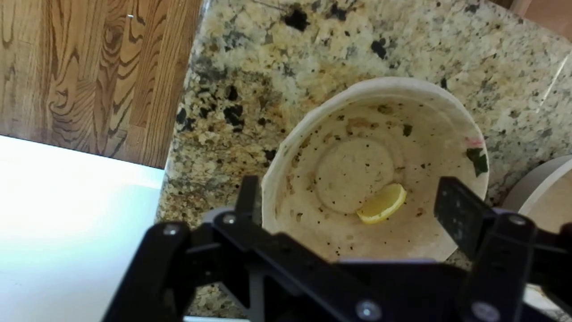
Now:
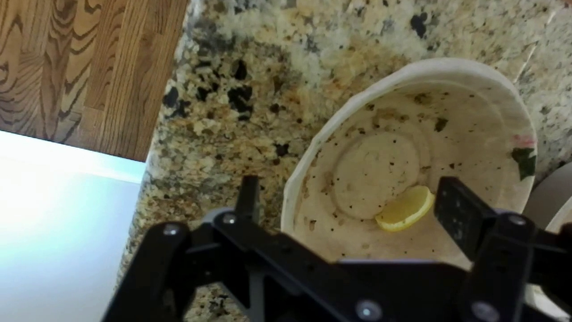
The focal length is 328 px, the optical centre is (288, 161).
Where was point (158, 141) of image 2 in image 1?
[173, 150]
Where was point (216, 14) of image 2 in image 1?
[212, 53]
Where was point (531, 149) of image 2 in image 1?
[480, 149]
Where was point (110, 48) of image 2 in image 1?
[150, 73]
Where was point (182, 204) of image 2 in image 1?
[193, 199]
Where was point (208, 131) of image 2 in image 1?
[209, 141]
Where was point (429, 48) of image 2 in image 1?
[391, 66]
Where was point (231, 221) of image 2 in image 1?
on the gripper
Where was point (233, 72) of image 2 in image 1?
[226, 95]
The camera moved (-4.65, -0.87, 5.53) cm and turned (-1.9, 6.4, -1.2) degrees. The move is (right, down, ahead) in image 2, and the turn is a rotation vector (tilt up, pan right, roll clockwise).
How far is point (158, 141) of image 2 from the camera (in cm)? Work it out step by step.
Same point in image 1: (173, 150)
Lens distortion: small
Without the rotation = (173, 150) rotated by (1.9, -6.4, 1.2) degrees = (130, 135)
Shift in x = 130 - 158 = -28 px
Pixels from centre = 130 - 288 = -158 px
Depth = (focal length * move right - pixels from centre * move ahead) / shift = (328 * (-4.65) - (-158) * 5.53) / (-28) = (-1525.2 - (-873.74)) / (-28) = -651.46 / (-28) = 23.3 cm
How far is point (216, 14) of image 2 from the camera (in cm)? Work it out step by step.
Same point in image 1: (212, 53)
Lens distortion: small
Without the rotation = (212, 53) rotated by (1.9, -6.4, 1.2) degrees = (174, 35)
Shift in x = 174 - 216 = -42 px
Pixels from centre = 174 - 288 = -114 px
Depth = (focal length * move right - pixels from centre * move ahead) / shift = (328 * (-4.65) - (-114) * 5.53) / (-42) = (-1525.2 - (-630.42)) / (-42) = -894.78 / (-42) = 21.3 cm
